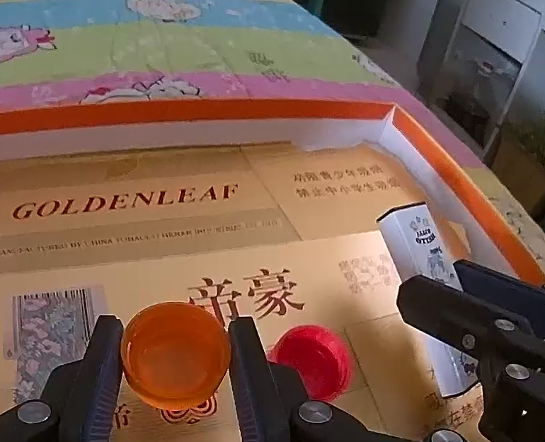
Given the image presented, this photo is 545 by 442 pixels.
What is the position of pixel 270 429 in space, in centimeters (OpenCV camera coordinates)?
(0.1, 3.9, 7.6)

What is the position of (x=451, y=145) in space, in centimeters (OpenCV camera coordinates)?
(15.8, -6.3, 35.4)

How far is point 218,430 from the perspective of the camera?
13.7 centimetres

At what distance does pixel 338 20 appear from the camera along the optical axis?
2075mm

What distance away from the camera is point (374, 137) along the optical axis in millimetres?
300

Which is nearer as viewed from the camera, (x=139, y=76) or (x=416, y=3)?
(x=139, y=76)

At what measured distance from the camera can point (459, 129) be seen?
57.04 inches

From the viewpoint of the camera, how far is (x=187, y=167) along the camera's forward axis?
9.32 inches

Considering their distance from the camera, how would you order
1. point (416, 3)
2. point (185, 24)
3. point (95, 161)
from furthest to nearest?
point (416, 3) > point (185, 24) > point (95, 161)

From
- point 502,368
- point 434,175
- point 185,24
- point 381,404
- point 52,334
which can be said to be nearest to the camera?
point 502,368

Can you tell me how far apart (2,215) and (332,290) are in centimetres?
15.8

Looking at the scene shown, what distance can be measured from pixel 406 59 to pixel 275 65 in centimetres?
206.1

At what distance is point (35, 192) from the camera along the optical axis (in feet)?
0.641

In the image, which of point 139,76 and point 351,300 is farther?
point 139,76

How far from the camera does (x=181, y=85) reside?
309 mm

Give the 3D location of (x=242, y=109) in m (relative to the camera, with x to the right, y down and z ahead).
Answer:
(-0.016, -0.065, 0.249)

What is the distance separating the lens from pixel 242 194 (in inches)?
9.04

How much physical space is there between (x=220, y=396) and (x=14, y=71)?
297mm

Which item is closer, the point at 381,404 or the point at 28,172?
the point at 381,404

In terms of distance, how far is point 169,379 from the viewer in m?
0.112

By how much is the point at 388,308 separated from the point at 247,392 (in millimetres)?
121

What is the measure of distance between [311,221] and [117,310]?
0.110 meters

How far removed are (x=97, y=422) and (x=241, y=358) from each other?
0.037 metres
